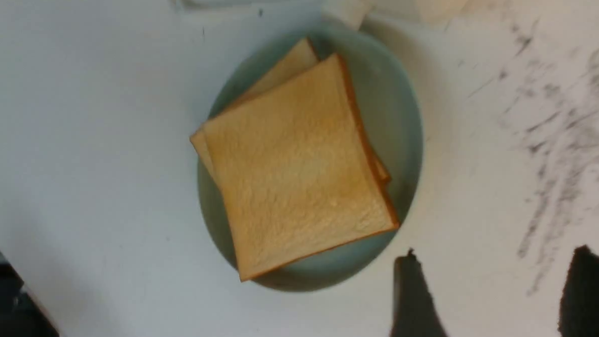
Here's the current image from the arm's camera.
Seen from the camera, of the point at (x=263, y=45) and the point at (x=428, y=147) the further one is the point at (x=263, y=45).
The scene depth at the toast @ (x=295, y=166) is 308 millimeters.
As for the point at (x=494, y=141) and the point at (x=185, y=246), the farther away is the point at (x=185, y=246).
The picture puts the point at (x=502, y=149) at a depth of 280 millimeters.
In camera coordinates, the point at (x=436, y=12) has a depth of 255 millimeters.
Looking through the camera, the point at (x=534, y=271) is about 262 millimeters away.
